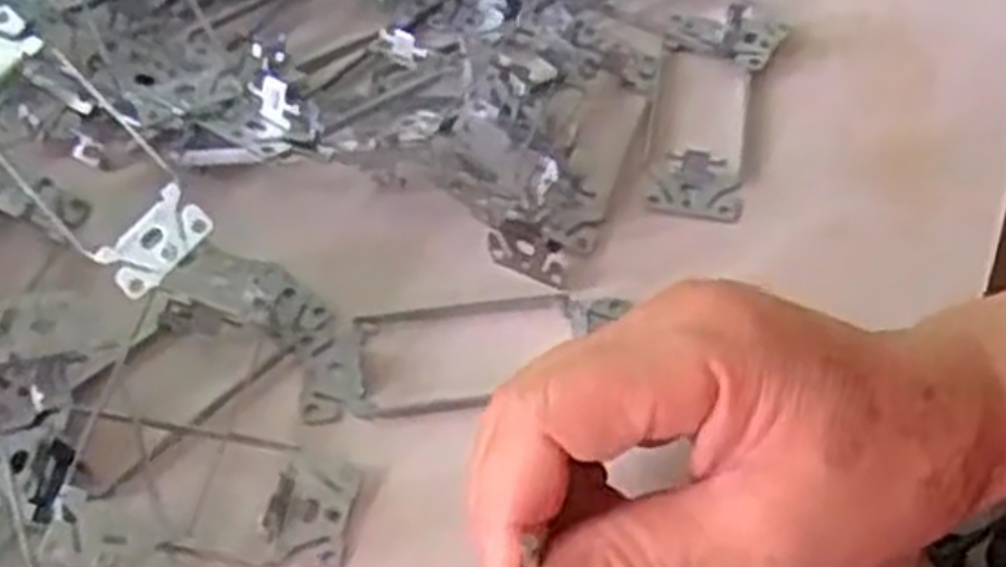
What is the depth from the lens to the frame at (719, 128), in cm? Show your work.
Opposite edges: (726, 2), (698, 220)
Physical size parallel to the image plane ≈ 8.2 cm
Apparent size = √((726 - 698)² + (220 - 2)²) = 220 px
Focal length ≈ 1170 px
Distance = focal length × physical size / apparent size = 1170 × 8.2 / 220 = 43.6 cm
